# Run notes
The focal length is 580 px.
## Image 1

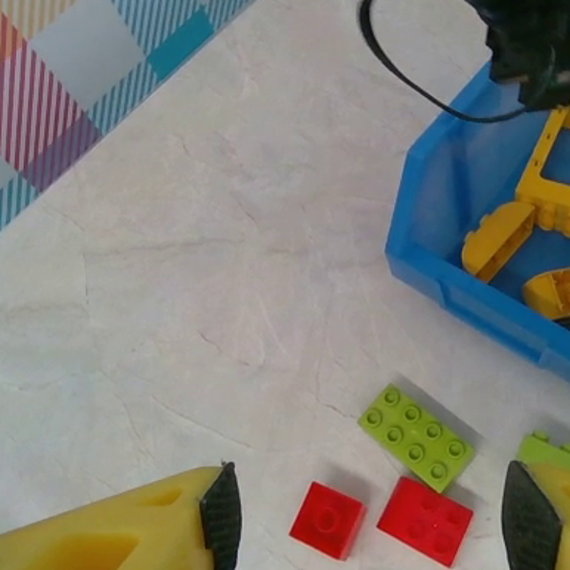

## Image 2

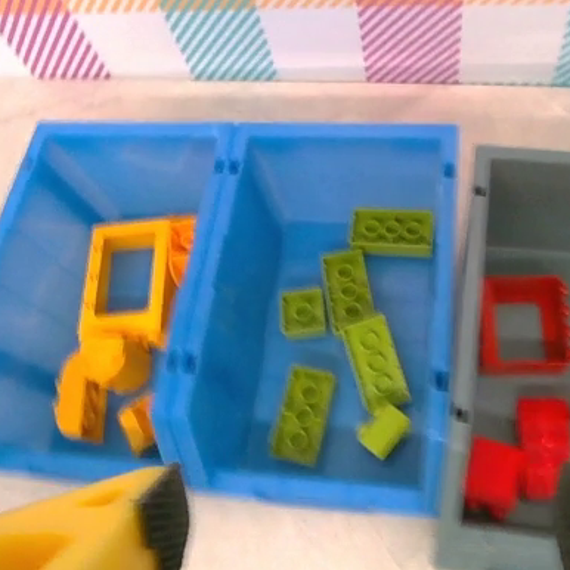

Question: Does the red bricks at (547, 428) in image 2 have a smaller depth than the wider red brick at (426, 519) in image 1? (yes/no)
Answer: no

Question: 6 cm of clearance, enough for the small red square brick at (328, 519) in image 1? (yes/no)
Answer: yes

